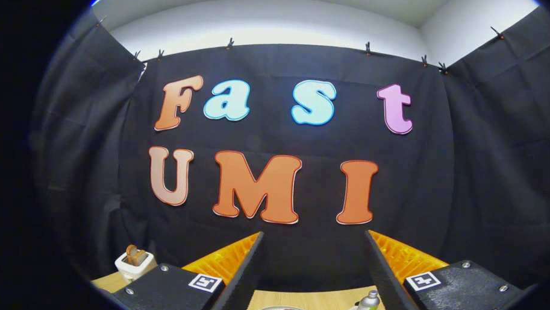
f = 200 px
(1) Can you see the wooden table? (Y/N)
Solution: Y
